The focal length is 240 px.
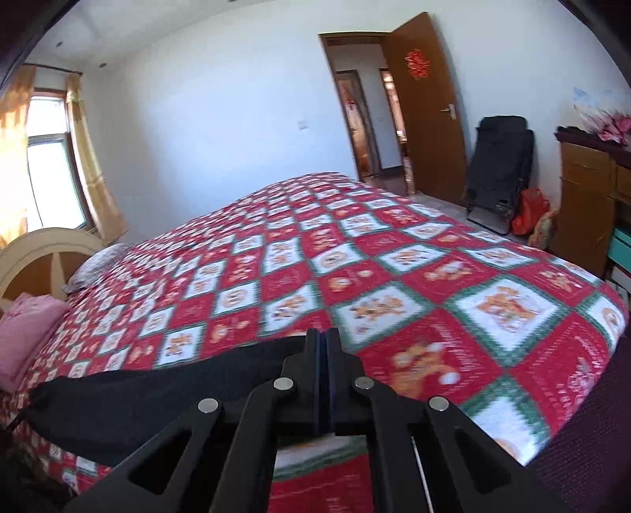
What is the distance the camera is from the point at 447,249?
30.5 cm

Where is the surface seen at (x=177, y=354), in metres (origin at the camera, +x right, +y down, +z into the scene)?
(-0.213, 0.126, 0.308)

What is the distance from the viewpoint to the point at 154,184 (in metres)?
1.991

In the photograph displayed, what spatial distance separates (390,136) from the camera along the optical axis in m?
3.722

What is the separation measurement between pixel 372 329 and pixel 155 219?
8.931ft

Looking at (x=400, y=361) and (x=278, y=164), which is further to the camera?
(x=278, y=164)

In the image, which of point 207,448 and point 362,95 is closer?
point 207,448

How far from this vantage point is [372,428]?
62 millimetres

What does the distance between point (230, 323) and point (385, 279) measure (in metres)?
0.234

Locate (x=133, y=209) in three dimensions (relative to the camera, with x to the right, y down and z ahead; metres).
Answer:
(-2.017, -0.671, 2.011)

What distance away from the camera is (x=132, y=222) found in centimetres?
206.3

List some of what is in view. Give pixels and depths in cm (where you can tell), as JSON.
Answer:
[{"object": "open brown door", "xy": [426, 106], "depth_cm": 185.4}, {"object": "black folding chair", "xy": [501, 166], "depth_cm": 126.3}, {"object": "pants", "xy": [138, 394]}, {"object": "wooden cabinet", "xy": [587, 197]}]

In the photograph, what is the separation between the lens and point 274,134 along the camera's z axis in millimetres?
2085

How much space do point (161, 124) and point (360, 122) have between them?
3.070m

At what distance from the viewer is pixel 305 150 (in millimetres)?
2217

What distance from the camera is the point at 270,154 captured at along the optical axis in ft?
7.114

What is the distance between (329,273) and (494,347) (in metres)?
0.276

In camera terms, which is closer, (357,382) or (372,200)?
(357,382)
